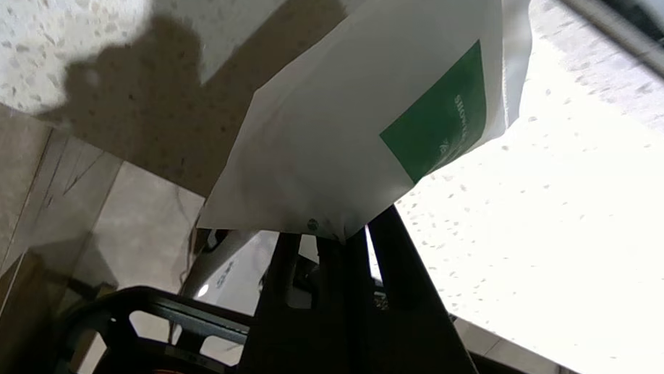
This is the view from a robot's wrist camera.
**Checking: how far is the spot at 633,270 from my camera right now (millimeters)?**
260 mm.

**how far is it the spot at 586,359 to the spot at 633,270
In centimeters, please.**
6.1 cm.

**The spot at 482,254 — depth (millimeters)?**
244 mm.

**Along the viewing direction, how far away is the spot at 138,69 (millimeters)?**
189 mm.

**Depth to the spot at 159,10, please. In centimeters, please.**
18.1 cm.

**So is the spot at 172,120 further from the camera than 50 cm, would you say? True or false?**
False.

